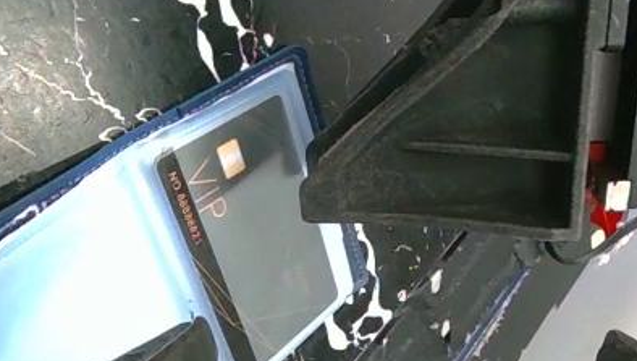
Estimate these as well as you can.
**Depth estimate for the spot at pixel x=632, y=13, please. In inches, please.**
6.8

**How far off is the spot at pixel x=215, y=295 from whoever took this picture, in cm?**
23.1

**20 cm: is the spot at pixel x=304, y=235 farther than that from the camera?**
yep

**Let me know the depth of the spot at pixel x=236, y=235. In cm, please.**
23.4

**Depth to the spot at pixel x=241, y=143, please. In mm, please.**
232

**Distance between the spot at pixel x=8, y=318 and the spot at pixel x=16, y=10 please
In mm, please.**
76

